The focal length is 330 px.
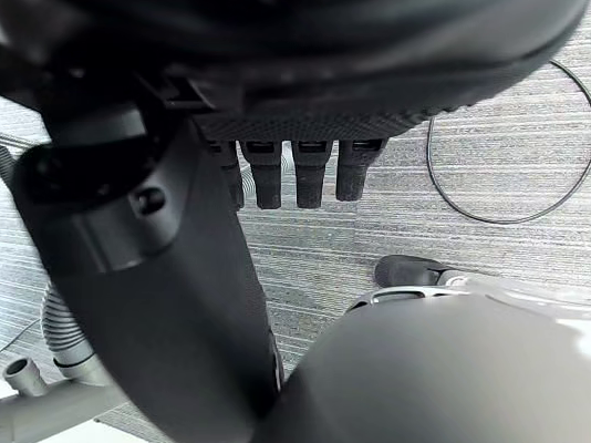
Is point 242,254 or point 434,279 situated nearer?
point 242,254

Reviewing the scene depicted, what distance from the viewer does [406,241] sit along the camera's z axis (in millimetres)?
575

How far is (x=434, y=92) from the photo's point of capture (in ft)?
0.203

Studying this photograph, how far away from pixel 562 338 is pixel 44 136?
109.5 centimetres

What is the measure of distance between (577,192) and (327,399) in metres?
0.600

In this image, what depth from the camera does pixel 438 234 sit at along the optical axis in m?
0.559

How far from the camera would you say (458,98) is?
0.065m

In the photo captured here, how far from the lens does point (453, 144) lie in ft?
1.844

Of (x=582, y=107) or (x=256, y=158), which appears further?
(x=582, y=107)

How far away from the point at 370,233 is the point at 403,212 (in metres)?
0.067

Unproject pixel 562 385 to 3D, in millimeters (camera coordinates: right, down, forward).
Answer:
(67, 41, 83)

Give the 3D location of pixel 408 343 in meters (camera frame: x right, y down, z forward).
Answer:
(0.029, 0.031, 0.085)

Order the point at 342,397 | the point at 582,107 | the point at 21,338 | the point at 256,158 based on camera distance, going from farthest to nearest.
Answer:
the point at 21,338 > the point at 582,107 > the point at 256,158 > the point at 342,397

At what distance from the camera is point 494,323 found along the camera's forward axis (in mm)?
97

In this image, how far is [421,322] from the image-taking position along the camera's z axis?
0.095m

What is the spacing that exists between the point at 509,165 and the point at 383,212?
7.94 inches

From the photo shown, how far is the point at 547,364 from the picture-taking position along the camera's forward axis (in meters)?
0.087

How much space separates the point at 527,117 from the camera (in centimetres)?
53.0

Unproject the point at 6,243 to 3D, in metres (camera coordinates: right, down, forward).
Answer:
(-0.853, 0.064, 0.956)

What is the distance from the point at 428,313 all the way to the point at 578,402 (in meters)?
0.038

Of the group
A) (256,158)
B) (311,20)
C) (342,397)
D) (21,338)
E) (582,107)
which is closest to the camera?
(311,20)

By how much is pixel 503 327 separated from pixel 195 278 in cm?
8.9

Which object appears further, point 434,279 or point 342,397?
point 434,279
